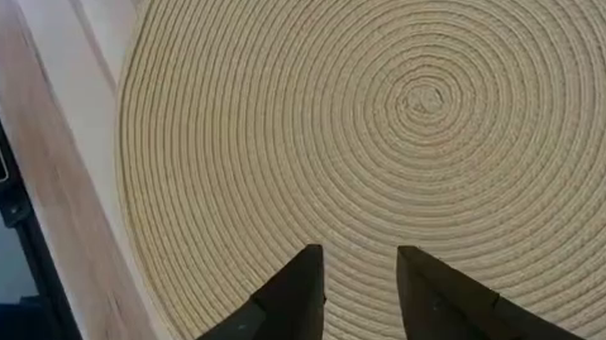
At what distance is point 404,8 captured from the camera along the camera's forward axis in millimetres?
208

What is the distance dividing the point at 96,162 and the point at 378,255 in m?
0.186

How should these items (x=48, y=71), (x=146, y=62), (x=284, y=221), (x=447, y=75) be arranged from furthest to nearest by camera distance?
(x=48, y=71)
(x=146, y=62)
(x=284, y=221)
(x=447, y=75)

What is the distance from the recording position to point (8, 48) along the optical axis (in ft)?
1.013

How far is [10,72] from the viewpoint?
1.002ft

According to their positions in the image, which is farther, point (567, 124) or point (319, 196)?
point (319, 196)

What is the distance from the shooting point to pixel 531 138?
17.9 centimetres

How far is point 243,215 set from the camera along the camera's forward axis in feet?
0.738

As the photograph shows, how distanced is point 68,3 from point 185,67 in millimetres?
110

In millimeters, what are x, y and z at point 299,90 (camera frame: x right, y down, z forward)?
(-2, -42, 223)

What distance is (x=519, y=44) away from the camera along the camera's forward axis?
18.7cm

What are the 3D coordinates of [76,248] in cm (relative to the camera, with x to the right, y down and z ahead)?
(-14.3, 5.0, 26.6)

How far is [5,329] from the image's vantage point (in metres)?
0.275

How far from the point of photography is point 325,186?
0.691 ft

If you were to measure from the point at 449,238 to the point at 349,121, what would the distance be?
7.5 centimetres

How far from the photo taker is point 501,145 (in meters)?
0.184

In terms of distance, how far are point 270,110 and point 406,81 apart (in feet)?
0.240

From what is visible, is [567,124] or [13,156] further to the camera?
[13,156]

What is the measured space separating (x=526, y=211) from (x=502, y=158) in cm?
2.6

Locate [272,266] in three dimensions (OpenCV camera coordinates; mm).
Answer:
(-16, 50, 215)

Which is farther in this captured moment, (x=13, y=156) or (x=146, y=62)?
(x=13, y=156)

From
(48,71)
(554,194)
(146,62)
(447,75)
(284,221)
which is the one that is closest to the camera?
(554,194)

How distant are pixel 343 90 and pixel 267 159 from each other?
0.054m
